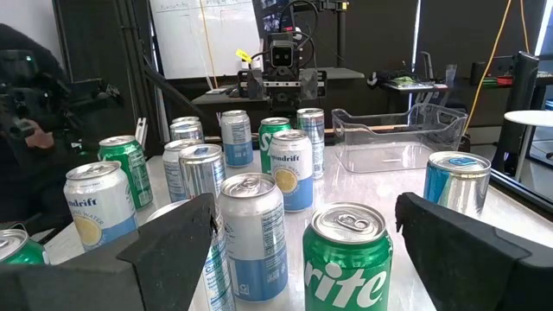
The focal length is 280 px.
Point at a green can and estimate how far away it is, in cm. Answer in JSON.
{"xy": [346, 238], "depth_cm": 18.5}
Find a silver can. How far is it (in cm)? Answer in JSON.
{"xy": [171, 152], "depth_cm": 39.0}
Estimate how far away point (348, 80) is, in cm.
127.2
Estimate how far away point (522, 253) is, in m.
0.061
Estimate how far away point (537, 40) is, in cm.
315.3
